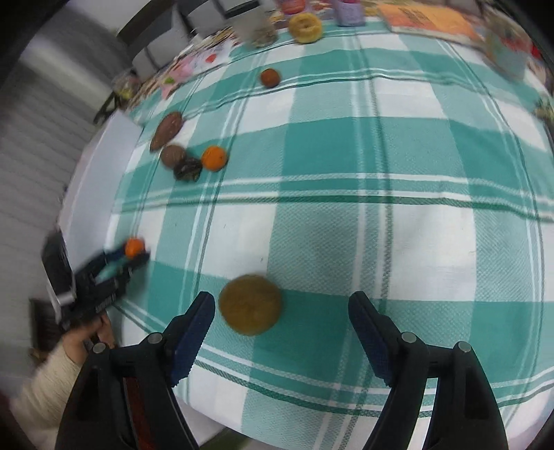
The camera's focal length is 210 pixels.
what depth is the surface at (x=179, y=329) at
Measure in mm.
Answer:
About 78 mm from the camera.
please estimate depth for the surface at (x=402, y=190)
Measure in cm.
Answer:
Depth: 15.7 cm.
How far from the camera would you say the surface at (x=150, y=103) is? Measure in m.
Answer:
Its depth is about 0.490 m.
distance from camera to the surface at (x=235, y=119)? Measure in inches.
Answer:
The depth is 10.4 in.
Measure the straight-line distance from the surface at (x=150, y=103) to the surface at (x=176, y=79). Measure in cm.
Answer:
Close to 18.6 cm.
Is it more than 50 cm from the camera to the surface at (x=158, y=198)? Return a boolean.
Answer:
false
